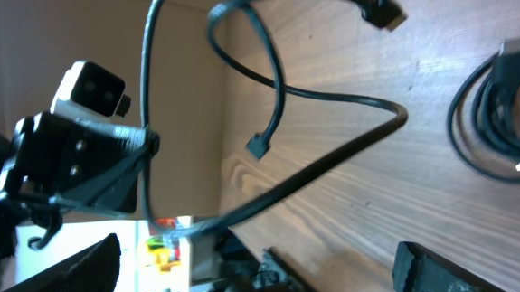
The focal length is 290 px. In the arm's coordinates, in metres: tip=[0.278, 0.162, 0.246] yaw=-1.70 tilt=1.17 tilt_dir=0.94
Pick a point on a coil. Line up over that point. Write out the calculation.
Coil: at (508, 121)
Where the gripper would land: right of the picture
Error right in the picture ≈ -0.038 m
Error up in the picture ≈ 0.061 m
Picture right, in the arm's axes = (cos(yaw), sin(yaw)) = (cos(-1.70), sin(-1.70)) = (-0.129, -0.992)
Picture up, in the arm's axes = (-sin(yaw), cos(yaw)) = (0.992, -0.129)
Move = error right × picture right + error up × picture up = -0.038 × (-0.129, -0.992) + 0.061 × (0.992, -0.129) = (0.065, 0.030) m
New position = tip + move = (0.278, 0.162) + (0.065, 0.030) = (0.343, 0.192) m
Length of the move = √(0.065² + 0.030²) = 0.072 m
Lined up already (within 0.02 m)? 0.072 ≥ 0.02, so no
